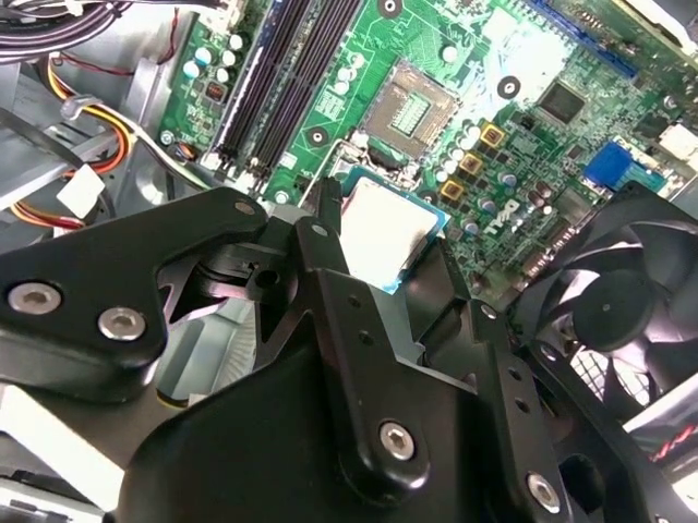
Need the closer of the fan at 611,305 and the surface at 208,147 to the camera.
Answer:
That would be the fan at 611,305.
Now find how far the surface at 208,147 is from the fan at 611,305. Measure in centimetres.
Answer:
I get 20.3 centimetres.
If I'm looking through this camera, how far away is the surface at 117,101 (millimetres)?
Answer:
It's roughly 246 millimetres from the lens.
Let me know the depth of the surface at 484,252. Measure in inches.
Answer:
Roughly 11.0 inches.
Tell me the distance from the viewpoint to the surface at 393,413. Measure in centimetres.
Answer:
I'd estimate 6.7 centimetres.
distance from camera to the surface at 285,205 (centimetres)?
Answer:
The surface at 285,205 sits about 26.4 centimetres away.
